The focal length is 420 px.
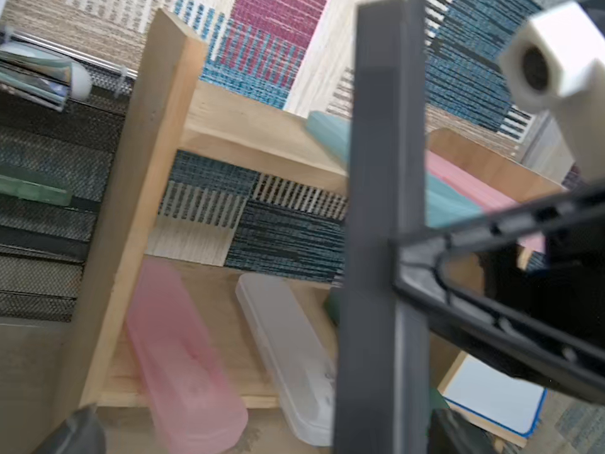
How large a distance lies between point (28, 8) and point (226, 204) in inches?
15.00

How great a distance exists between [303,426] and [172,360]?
12.7 cm

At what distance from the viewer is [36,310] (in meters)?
0.636

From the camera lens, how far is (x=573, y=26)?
16.4 centimetres

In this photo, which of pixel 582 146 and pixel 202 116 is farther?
pixel 202 116

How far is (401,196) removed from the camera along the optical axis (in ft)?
0.497

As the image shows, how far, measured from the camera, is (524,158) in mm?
935

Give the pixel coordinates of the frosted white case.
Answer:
(286, 354)

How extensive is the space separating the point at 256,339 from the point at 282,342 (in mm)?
31

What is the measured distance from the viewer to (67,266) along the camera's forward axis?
634 millimetres

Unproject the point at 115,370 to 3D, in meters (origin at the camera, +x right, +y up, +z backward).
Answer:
(-0.160, -0.113, -0.358)

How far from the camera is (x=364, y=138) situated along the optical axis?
0.159m

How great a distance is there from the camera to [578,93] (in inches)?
6.90

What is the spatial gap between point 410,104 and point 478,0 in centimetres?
67.7

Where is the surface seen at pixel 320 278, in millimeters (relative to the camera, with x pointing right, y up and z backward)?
(33, -97, -895)

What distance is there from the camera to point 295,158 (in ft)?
0.998

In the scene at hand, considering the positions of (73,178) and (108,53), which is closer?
(108,53)

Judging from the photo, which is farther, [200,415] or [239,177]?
[239,177]
